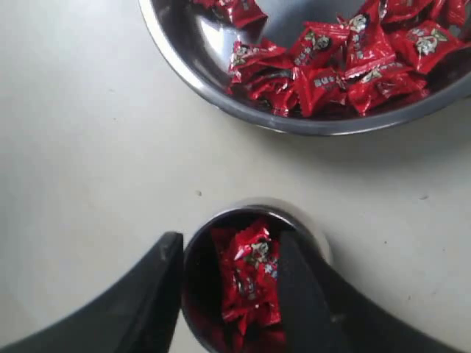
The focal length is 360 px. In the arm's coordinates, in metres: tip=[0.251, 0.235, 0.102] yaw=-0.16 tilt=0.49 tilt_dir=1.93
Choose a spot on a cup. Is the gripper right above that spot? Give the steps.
Cup: pixel (257, 208)
Going straight down, the gripper lands at: (256, 238)
Gap right in the image ≈ 0.002 m
Gap up in the image ≈ 0.013 m
Image right, in the arm's axes = (cos(yaw), sin(yaw)) = (cos(-0.16), sin(-0.16)) = (0.987, -0.159)
Image up, in the arm's axes = (-sin(yaw), cos(yaw)) = (0.159, 0.987)
Move = gap right × image right + gap up × image up = 0.002 × (0.987, -0.159) + 0.013 × (0.159, 0.987) = (0.004, 0.013) m
New position = tip + move = (0.251, 0.235) + (0.004, 0.013) = (0.255, 0.248) m
Distance to move = √(0.004² + 0.013²) = 0.014 m
Lined up (within 0.02 m)? 0.014 < 0.02, so yes
